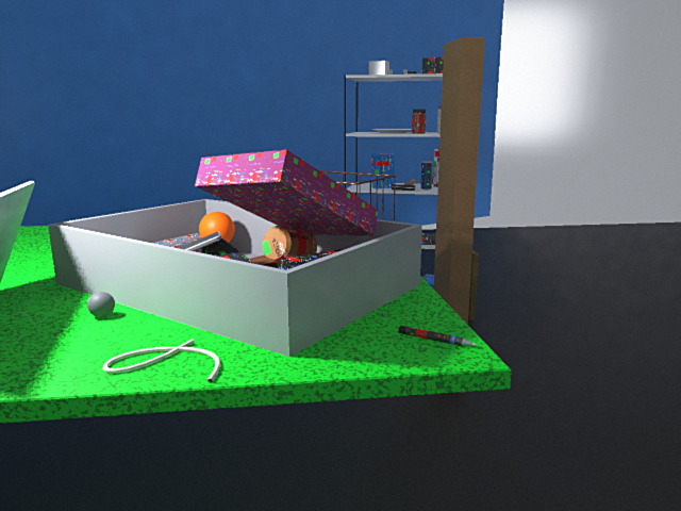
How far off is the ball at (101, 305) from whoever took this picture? About 89 centimetres.
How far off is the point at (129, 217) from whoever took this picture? About 119 centimetres.
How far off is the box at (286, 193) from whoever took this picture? About 89 centimetres.
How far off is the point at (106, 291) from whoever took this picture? About 99 centimetres.
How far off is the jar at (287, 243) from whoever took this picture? About 104 centimetres.
